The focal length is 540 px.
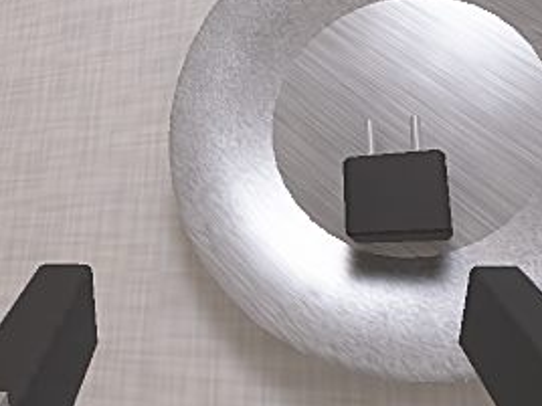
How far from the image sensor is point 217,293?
0.26 m

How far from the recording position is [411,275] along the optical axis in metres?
0.23

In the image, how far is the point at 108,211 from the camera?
11.32 inches

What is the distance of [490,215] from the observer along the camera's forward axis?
225 millimetres

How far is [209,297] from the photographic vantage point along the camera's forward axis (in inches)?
10.25

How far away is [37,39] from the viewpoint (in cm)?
32.9
